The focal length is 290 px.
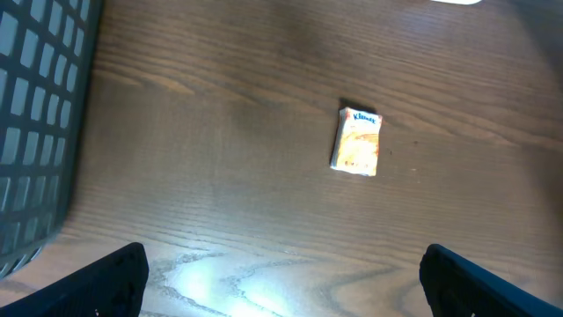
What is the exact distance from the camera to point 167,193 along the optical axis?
33.1 cm

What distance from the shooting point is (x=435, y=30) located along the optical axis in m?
0.391

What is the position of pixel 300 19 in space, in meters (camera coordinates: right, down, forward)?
(0.021, -0.178, 0.365)

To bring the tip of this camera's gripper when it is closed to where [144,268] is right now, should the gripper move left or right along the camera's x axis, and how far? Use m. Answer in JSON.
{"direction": "left", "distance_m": 0.046}

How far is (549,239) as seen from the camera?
0.397 meters

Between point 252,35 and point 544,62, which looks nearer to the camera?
point 252,35

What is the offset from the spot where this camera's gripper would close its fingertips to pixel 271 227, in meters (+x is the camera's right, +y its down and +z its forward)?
(-0.014, 0.049, 0.250)

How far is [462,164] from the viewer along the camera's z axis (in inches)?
15.17

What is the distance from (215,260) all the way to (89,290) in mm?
282

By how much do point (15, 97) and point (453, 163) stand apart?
461mm

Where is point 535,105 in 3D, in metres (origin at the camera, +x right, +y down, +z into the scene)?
(0.361, -0.077, 0.406)

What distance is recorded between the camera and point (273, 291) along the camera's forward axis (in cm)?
34.2

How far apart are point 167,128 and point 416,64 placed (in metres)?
0.332

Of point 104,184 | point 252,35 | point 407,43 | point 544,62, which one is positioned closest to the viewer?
point 104,184

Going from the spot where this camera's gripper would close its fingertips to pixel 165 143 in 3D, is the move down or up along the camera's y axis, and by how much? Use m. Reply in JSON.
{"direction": "up", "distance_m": 0.051}

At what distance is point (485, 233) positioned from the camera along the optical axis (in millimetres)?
384

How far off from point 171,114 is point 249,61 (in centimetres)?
11.4

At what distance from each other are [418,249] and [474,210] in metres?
0.097

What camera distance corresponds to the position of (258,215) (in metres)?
0.344

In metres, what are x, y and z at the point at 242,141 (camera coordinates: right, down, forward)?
(-0.050, -0.021, 0.346)

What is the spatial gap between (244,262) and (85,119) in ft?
0.810

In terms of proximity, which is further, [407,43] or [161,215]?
[407,43]

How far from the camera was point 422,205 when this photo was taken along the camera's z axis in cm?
37.4

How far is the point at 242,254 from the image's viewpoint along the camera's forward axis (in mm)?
339

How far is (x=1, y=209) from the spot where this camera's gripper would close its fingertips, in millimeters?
232

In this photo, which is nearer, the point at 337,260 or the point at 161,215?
the point at 161,215

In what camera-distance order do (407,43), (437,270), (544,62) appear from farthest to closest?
(544,62) → (407,43) → (437,270)
